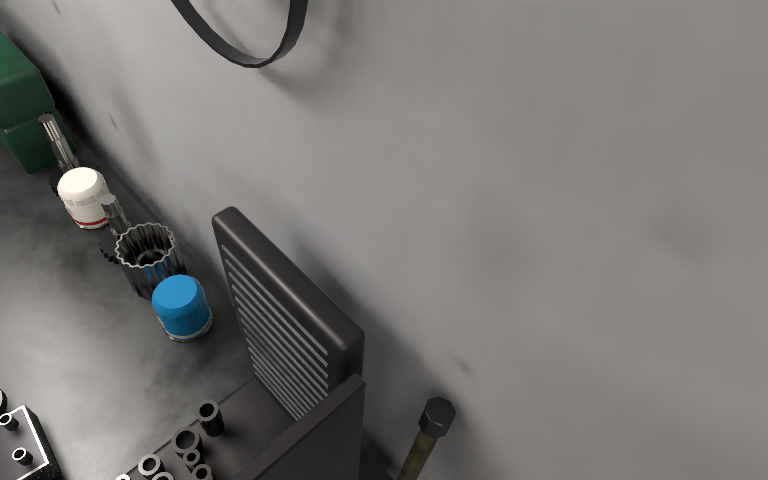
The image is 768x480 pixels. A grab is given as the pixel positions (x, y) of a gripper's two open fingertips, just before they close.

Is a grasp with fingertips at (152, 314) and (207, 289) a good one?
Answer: Yes

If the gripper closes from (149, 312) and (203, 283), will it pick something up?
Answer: Yes

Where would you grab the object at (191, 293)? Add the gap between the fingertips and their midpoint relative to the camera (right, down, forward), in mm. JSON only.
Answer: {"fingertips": [[152, 316], [210, 293]], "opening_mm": 90, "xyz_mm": [-308, 99, 891]}

